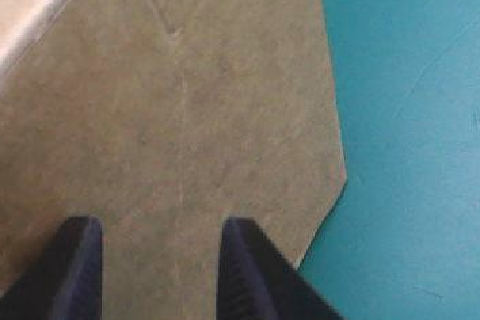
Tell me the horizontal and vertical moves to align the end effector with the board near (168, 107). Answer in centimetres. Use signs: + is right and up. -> +0.2, +2.5
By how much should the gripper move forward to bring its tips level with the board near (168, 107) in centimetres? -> 1.4
